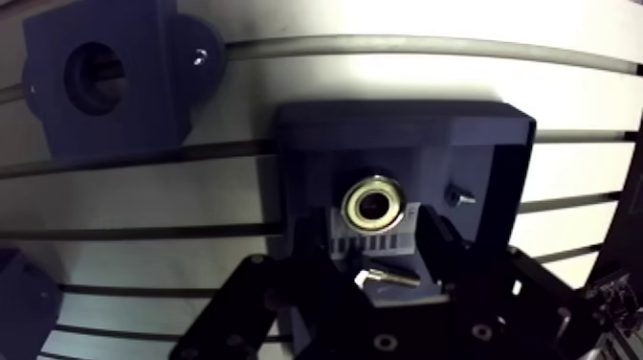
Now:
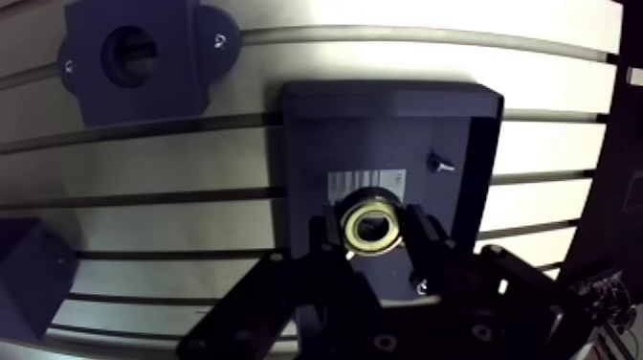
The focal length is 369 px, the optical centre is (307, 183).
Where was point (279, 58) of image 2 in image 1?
[273, 76]
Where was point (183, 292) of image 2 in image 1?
[174, 329]
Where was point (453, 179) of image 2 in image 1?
[473, 211]
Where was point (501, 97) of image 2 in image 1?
[533, 120]
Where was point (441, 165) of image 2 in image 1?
[461, 197]
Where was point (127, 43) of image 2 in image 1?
[97, 61]
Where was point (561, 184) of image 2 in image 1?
[586, 208]
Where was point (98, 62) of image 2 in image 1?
[61, 86]
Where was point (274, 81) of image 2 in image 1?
[266, 103]
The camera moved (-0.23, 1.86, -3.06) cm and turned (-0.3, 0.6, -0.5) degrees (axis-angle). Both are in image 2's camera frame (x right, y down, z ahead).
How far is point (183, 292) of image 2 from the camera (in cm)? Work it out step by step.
In image 1: (174, 329)
Lens distortion: too large to triangulate
Estimated depth ≈ 27.9 cm
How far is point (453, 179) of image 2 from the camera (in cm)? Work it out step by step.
In image 1: (473, 211)
Lens distortion: too large to triangulate
Estimated depth ≈ 23.4 cm
